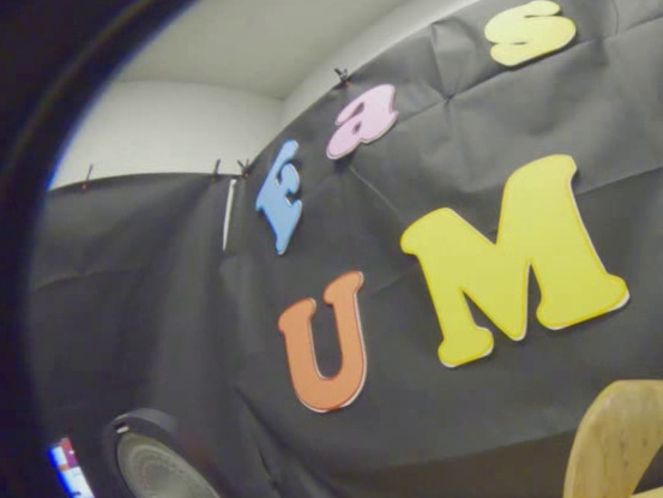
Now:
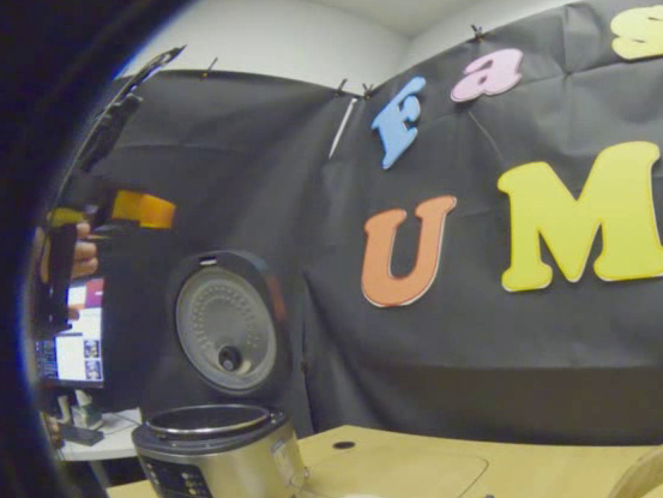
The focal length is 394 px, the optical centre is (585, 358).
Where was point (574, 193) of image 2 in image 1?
[490, 236]
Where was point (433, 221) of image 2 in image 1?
[345, 304]
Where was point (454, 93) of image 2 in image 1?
[330, 149]
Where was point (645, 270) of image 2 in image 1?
[598, 306]
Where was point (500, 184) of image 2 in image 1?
[404, 244]
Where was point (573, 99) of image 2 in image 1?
[461, 125]
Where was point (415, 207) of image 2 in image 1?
[322, 292]
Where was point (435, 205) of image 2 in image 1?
[342, 286]
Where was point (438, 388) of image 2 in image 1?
[415, 484]
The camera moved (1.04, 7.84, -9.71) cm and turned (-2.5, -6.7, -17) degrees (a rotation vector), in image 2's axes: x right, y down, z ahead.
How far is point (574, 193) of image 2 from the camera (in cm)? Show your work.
In image 1: (490, 236)
Lens distortion: too large to triangulate
Depth ≈ 70.9 cm
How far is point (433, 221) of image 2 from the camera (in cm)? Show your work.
In image 1: (345, 304)
Lens distortion: too large to triangulate
Depth ≈ 84.2 cm
